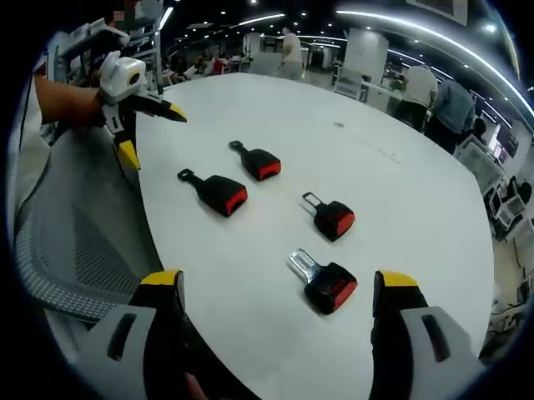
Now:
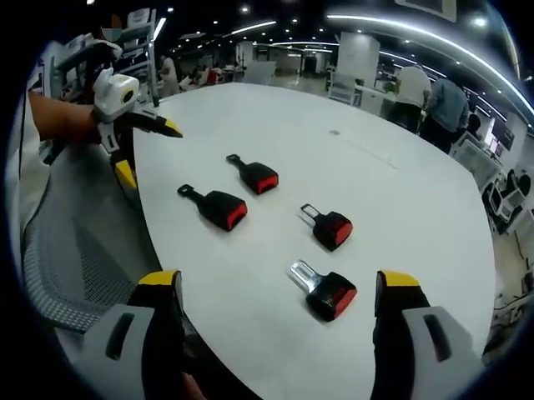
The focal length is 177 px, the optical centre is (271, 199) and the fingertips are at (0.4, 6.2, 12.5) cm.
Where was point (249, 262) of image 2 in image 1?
[247, 250]
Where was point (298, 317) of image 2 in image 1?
[296, 309]
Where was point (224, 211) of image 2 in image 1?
[223, 196]
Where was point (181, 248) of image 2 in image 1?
[178, 233]
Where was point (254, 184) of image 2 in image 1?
[255, 171]
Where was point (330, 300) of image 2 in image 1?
[329, 292]
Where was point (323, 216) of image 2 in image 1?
[325, 205]
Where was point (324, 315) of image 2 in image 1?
[322, 307]
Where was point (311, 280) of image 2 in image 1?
[310, 270]
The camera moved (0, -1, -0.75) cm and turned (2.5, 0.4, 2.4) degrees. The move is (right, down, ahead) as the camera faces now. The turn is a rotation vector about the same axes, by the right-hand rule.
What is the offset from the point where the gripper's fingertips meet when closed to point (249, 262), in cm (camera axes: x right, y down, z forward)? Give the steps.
Same point in image 1: (247, 250)
Lens distortion: small
Corrected for the turn = (247, 250) rotated by (-2.5, -0.4, -2.4) degrees = (248, 260)
Parallax in y = 260 - 262 = -2 px, too small to triangulate
Depth ≈ 24.3 cm
Right of the camera ≈ -3.3 cm
Down from the camera ≈ 9.2 cm
From the fingertips = (right, down, depth) - fingertips = (-3.3, 9.2, 24.3) - (0.4, 6.2, 12.5) = (-3.7, 3.0, 11.8) cm
Is that point where the fingertips would close? no
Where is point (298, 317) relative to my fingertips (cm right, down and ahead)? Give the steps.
Same point in image 1: (296, 309)
Lens distortion: too large to triangulate
Depth ≈ 18.7 cm
Right of the camera ≈ 3.3 cm
Down from the camera ≈ 15.0 cm
From the fingertips = (right, down, depth) - fingertips = (3.3, 15.0, 18.7) - (0.4, 6.2, 12.5) = (2.9, 8.8, 6.2) cm
Is that point where the fingertips would close? no
